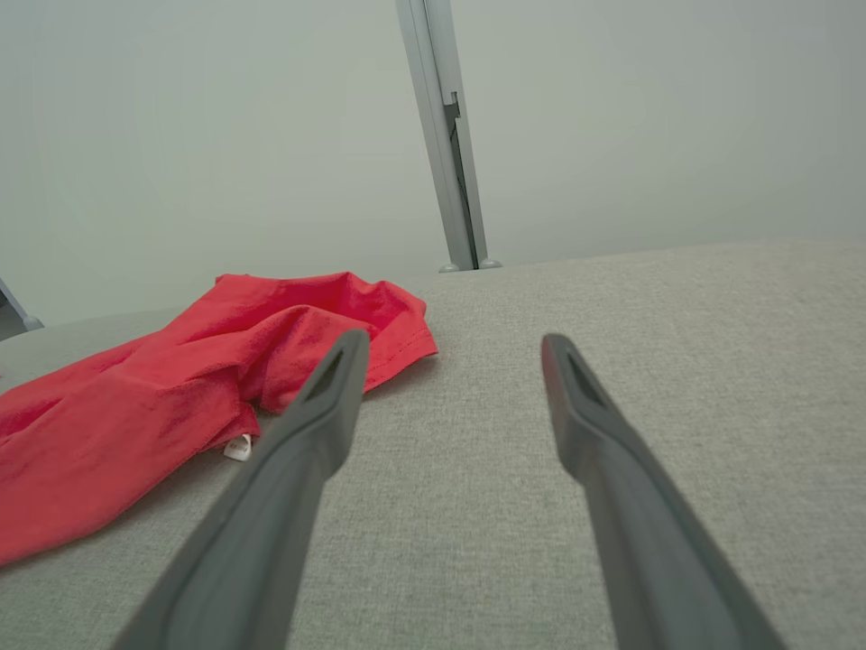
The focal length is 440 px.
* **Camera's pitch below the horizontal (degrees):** 32 deg
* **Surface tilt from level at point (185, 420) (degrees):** 64 deg
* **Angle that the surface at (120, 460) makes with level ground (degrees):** 50 deg
